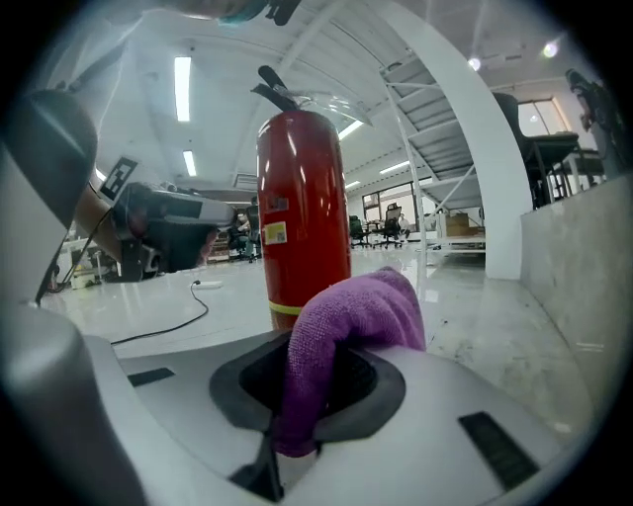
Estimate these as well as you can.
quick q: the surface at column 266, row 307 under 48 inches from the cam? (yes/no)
Yes.
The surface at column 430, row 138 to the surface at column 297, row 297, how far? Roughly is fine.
Roughly 60 inches.
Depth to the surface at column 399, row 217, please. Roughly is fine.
Roughly 127 inches.
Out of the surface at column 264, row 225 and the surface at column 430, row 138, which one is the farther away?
The surface at column 430, row 138.
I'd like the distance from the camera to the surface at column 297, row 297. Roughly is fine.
Roughly 7 inches.
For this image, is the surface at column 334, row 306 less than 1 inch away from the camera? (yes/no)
No.
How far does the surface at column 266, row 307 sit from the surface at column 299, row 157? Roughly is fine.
Roughly 21 inches.
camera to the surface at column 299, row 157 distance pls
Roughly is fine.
Roughly 6 inches.
